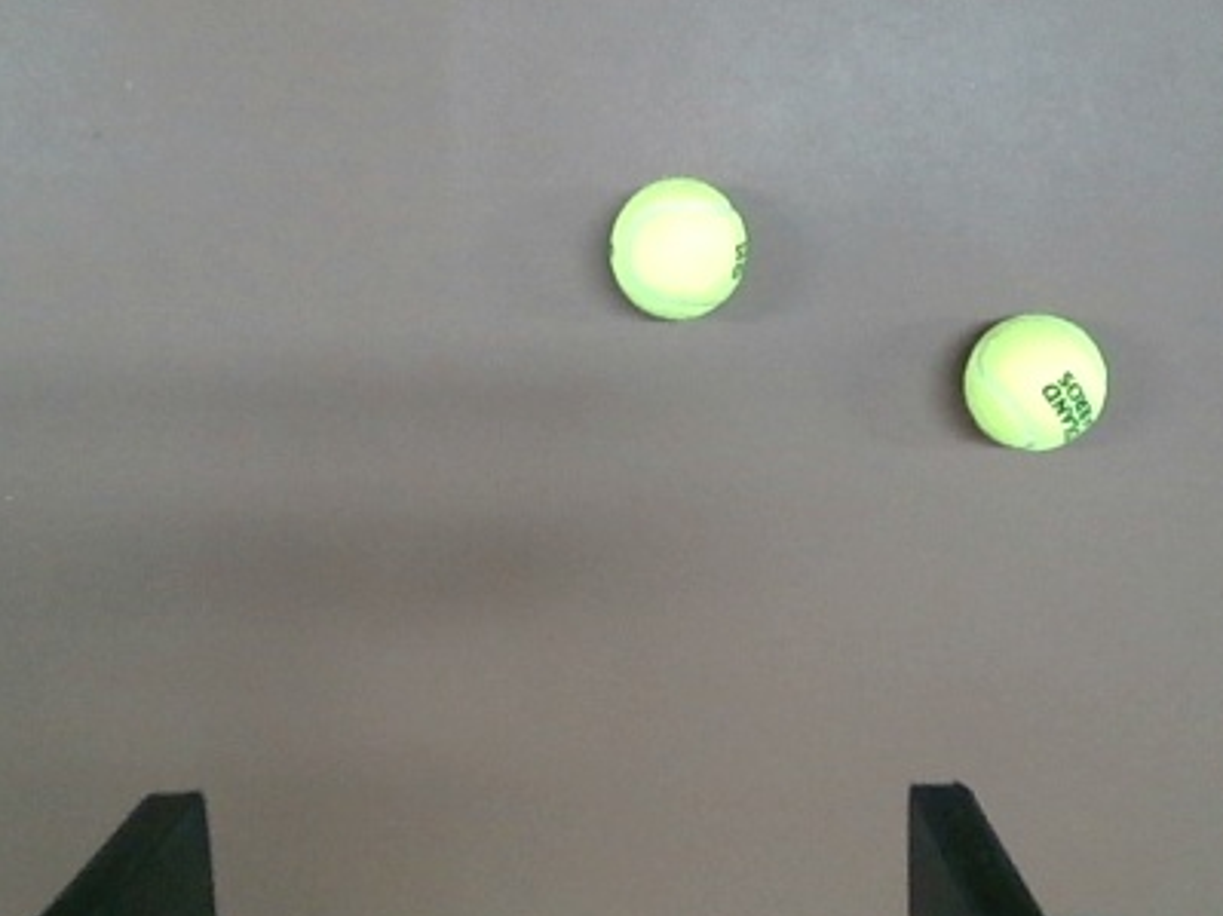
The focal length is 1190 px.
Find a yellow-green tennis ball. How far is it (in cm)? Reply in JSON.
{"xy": [675, 234], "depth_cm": 56.4}
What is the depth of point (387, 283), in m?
0.630
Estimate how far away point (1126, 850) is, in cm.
66.0
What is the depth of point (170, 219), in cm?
62.9
